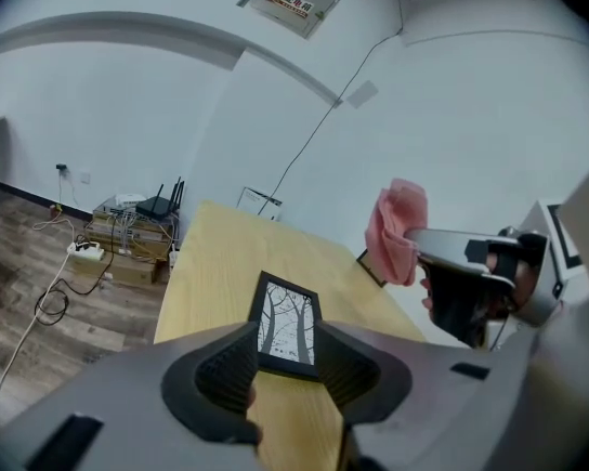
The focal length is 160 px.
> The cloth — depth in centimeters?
The camera is 14.4 centimeters from the cloth.
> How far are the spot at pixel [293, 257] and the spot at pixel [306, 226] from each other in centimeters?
I get 63.8 centimeters.
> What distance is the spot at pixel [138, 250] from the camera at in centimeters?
The camera is 70.0 centimeters from the spot at pixel [138, 250].
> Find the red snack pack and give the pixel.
I can't tell, because I don't see any red snack pack.
